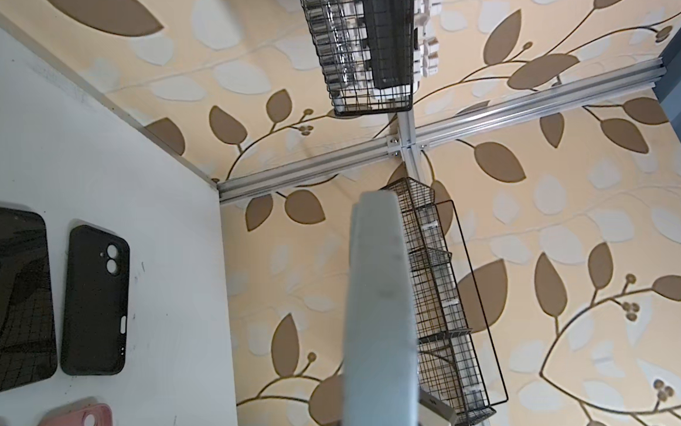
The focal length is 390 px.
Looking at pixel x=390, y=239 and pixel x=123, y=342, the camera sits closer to pixel x=390, y=239.
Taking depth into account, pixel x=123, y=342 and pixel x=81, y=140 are 23.3 cm apart.
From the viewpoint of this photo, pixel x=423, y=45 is 37.7 cm away.
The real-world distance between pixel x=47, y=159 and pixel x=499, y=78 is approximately 69.4 cm.
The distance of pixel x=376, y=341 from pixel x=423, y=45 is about 36.5 cm.
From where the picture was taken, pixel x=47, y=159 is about 45.4 cm away.
